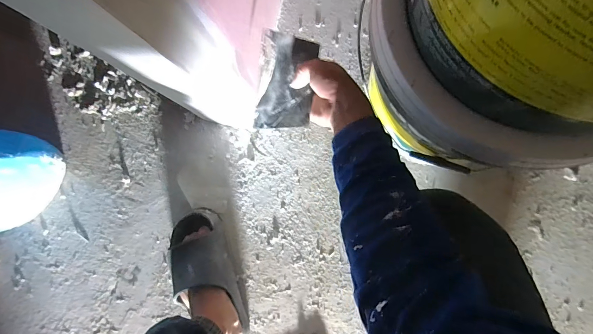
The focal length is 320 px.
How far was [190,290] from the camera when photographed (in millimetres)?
574

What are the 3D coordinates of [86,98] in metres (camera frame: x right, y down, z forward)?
(-0.468, -0.153, 0.703)

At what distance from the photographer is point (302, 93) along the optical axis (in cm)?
46.1

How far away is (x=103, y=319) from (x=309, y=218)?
484 millimetres

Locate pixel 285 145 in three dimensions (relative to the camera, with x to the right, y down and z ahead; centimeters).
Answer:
(-2.3, -4.4, 64.6)

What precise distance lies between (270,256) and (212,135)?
0.274 m

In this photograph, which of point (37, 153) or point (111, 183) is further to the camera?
point (111, 183)

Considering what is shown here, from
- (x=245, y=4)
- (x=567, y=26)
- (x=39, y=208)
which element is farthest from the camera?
(x=39, y=208)

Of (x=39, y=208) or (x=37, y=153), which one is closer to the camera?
(x=37, y=153)

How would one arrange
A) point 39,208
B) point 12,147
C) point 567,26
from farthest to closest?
point 39,208, point 12,147, point 567,26

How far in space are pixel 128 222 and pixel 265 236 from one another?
0.299m

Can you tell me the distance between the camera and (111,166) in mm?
688

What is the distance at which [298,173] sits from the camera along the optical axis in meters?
0.640

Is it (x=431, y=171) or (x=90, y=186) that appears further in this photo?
(x=90, y=186)

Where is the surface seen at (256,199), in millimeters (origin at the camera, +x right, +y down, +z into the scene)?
(-82, 66, 643)

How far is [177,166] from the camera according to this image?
2.169 ft

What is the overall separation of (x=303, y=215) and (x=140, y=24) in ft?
1.490

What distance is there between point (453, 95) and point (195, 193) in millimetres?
521

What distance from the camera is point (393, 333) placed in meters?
0.243

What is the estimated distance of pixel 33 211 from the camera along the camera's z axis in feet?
2.220

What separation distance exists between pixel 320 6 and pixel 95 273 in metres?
0.738

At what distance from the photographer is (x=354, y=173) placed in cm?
34.5

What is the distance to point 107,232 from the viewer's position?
0.675 meters
